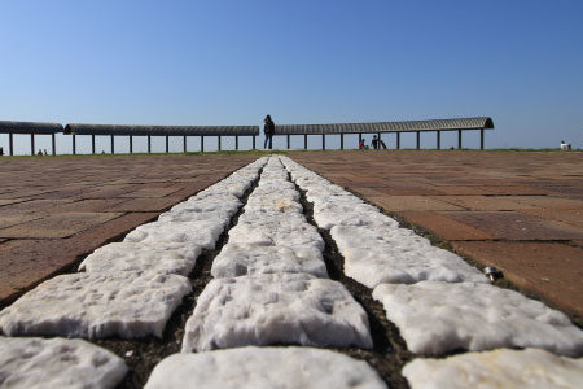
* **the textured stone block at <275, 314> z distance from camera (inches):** 10.6
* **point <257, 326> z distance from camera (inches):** 10.3
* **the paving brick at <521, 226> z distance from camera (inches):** 20.6
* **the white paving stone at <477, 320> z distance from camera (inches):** 10.3
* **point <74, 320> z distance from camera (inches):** 10.8
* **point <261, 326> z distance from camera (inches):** 10.3
